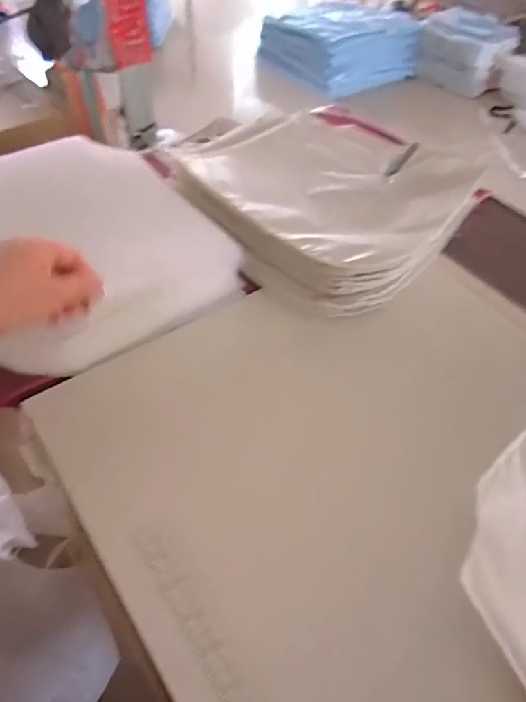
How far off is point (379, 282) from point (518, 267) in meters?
0.218

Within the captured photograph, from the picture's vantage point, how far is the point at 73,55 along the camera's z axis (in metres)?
1.722

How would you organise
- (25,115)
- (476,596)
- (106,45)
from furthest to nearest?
(106,45)
(25,115)
(476,596)

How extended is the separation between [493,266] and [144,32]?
4.965ft

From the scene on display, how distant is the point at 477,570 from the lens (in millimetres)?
341

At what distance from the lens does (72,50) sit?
5.636 ft

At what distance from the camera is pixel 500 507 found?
0.372 meters

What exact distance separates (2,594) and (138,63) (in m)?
1.670

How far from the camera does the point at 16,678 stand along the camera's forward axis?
0.648 m

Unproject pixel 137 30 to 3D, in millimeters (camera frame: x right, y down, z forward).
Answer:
(-409, -1043, 1564)

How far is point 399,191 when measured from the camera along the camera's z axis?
1.823 ft

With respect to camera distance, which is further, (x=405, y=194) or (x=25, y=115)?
(x=25, y=115)

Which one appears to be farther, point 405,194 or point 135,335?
point 405,194

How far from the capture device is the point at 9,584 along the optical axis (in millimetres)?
645

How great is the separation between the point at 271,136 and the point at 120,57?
1.298 meters

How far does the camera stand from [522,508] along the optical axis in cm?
38.0

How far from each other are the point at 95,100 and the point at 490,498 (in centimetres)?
169.7

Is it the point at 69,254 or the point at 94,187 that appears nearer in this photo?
the point at 69,254

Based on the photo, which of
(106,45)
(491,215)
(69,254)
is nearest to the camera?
(69,254)

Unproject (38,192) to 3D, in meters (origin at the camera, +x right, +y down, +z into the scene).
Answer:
(-0.266, -0.188, 0.569)

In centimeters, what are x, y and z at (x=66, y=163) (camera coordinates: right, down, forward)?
(-23.6, -22.5, 57.4)

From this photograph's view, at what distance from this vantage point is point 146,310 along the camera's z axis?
47.5 cm

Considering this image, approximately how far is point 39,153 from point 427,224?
45.7 centimetres
